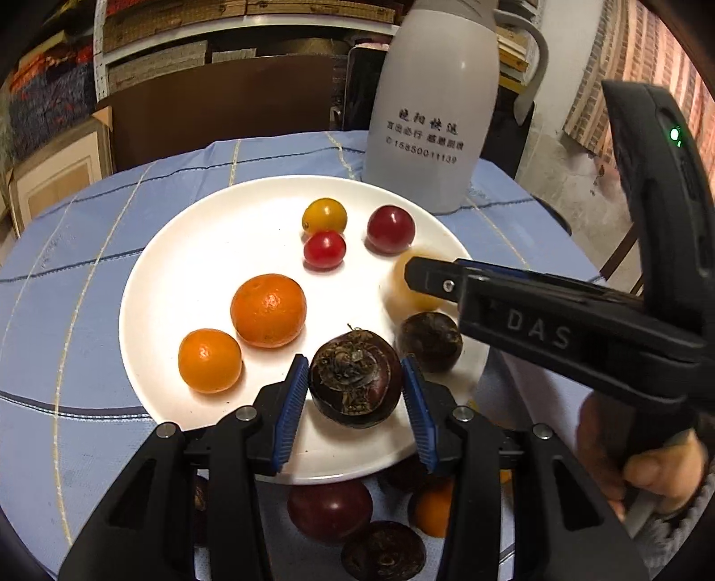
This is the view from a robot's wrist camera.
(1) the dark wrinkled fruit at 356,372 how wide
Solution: 4.0 centimetres.
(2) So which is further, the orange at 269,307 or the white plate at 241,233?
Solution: The white plate.
